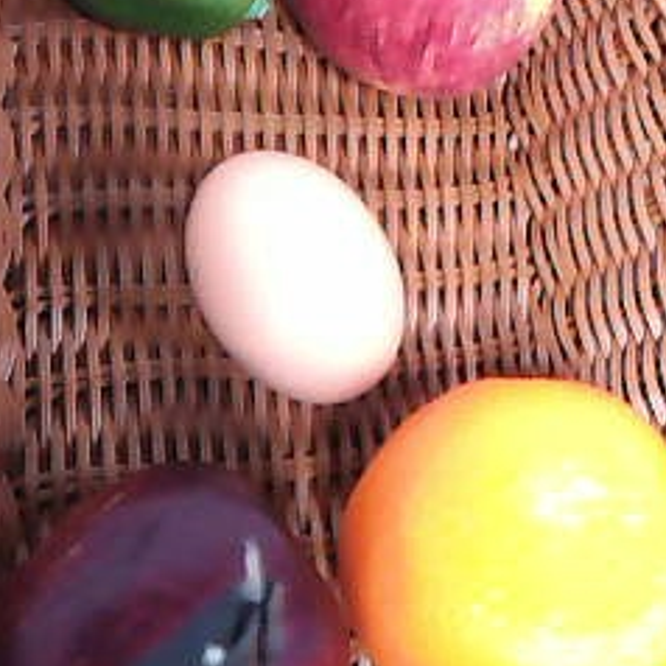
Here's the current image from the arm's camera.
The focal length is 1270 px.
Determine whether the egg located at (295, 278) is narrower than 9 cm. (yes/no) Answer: Yes
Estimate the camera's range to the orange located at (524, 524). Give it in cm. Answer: I'd estimate 24.6 cm.
